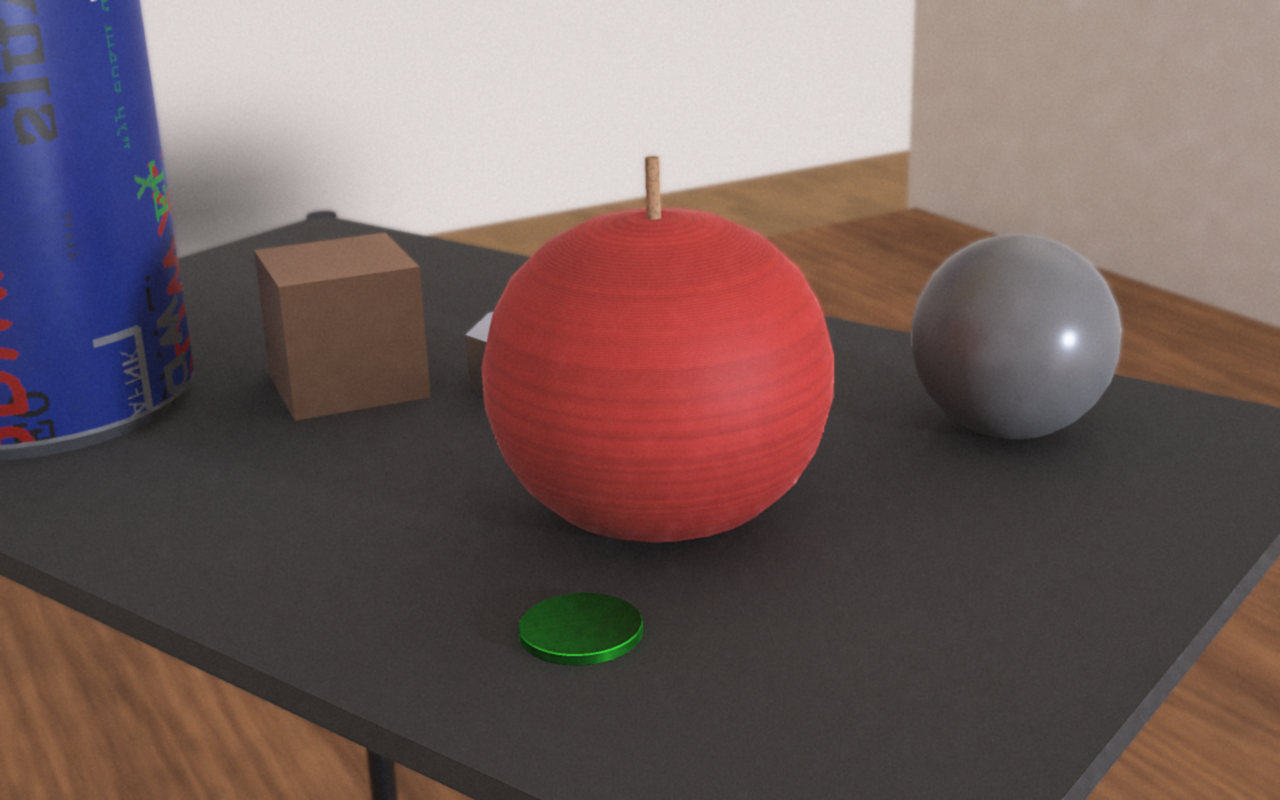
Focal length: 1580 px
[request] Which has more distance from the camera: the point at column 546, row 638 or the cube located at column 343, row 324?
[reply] Comparing the cube located at column 343, row 324 with the point at column 546, row 638, the object at greater depth is the cube located at column 343, row 324.
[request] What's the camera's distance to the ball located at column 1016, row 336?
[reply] The distance from the camera to the ball located at column 1016, row 336 is 288 millimetres.
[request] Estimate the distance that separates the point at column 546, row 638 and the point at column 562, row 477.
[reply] The direct distance between the point at column 546, row 638 and the point at column 562, row 477 works out to 27 millimetres.
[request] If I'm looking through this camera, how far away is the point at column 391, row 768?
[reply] From the lens, the point at column 391, row 768 is about 558 millimetres away.
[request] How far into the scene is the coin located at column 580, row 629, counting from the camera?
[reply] The camera sees the coin located at column 580, row 629 at a depth of 244 millimetres.
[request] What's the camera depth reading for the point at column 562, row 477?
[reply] The camera depth at the point at column 562, row 477 is 253 millimetres.
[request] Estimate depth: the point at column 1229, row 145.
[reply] The photo places the point at column 1229, row 145 at a depth of 1103 millimetres.
